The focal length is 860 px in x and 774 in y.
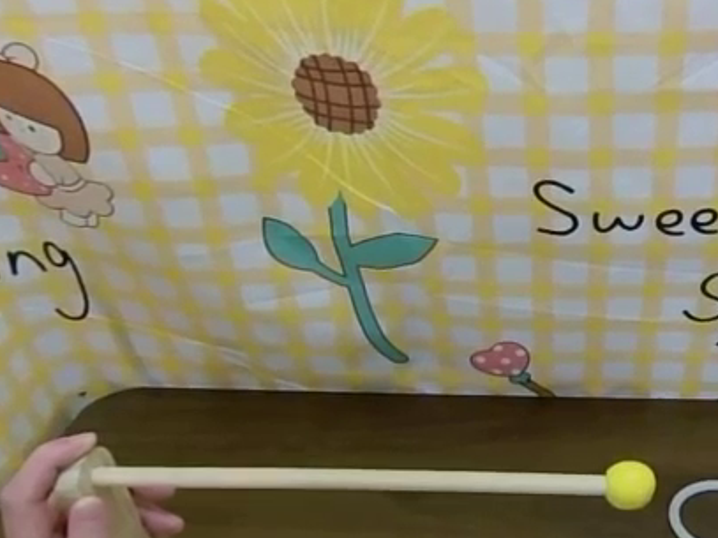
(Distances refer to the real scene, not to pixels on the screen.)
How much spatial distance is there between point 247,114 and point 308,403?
11.43 inches

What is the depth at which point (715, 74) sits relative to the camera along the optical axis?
0.470 metres

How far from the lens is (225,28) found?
21.81 inches

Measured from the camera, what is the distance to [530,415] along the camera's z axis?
0.702 meters

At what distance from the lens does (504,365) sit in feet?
2.231

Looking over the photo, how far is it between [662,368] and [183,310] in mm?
379

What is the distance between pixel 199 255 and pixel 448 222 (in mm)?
190

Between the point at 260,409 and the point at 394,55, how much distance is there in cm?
38.0

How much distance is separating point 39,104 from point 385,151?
22.8 cm

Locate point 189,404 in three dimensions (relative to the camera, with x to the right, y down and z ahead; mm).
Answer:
(-140, 129, 779)

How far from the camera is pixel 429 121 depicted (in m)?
0.537

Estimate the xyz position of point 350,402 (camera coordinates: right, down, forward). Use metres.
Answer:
(-0.006, 0.127, 0.753)

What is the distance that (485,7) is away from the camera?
1.570 ft

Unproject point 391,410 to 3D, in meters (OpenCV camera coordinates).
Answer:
(0.028, 0.134, 0.738)

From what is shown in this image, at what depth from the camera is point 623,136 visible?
0.505 meters

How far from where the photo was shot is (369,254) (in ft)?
2.086

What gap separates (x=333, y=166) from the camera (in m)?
0.591
